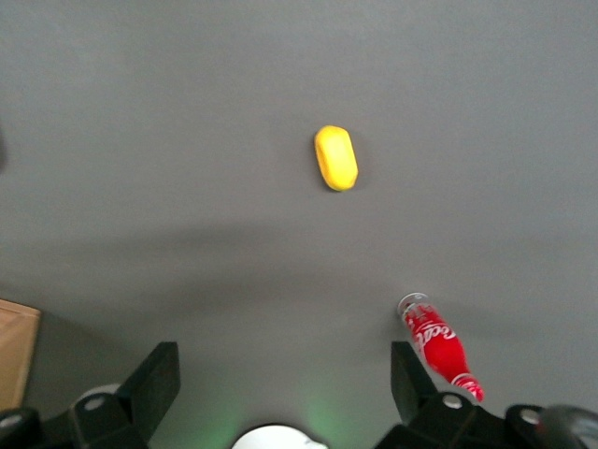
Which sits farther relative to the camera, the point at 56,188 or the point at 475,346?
the point at 475,346

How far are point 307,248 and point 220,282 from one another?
0.13m

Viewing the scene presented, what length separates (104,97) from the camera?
1.414ft

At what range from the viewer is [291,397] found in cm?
58.4

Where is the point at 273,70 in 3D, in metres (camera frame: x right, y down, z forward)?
(-0.036, -0.188, 0.437)

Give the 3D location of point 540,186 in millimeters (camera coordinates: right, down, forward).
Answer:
(339, -55, 510)

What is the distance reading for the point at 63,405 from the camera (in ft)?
1.81

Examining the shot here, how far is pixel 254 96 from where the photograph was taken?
44.5cm

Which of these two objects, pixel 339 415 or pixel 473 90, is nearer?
pixel 473 90

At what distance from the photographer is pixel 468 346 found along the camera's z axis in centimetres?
58.4

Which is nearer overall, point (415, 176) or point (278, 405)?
point (415, 176)

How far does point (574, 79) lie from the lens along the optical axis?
1.538ft

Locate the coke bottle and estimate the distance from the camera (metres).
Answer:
[439, 346], 0.422 metres

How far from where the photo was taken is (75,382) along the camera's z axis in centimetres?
54.4

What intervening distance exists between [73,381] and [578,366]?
2.716 ft

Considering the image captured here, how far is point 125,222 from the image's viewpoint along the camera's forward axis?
478mm

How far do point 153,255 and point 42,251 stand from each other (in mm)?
146

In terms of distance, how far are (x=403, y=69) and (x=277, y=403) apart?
0.53 m
